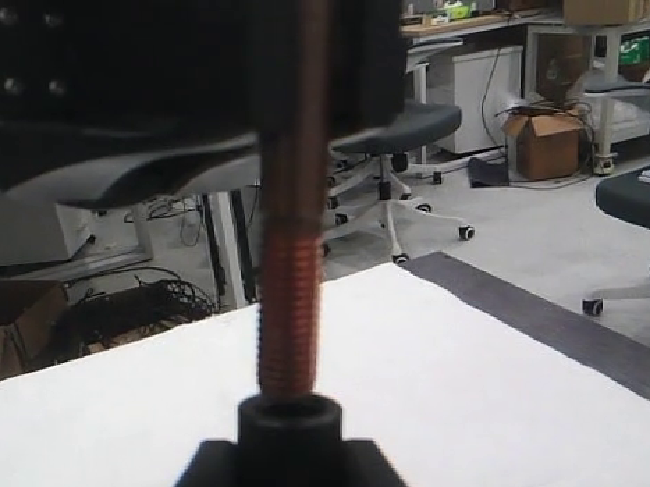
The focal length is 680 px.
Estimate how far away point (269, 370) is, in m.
0.104
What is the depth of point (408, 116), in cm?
263.7
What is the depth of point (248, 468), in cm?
10.6
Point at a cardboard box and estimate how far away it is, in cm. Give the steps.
Location: (544, 139)
Opposite edges: (543, 116), (543, 178)
Size in the image = 178 - 116 = 62 px
Physical size ≈ 28.8 cm
Distance = focal length · physical size / size in the image = 680 · 28.8 / 62 = 315.9 cm
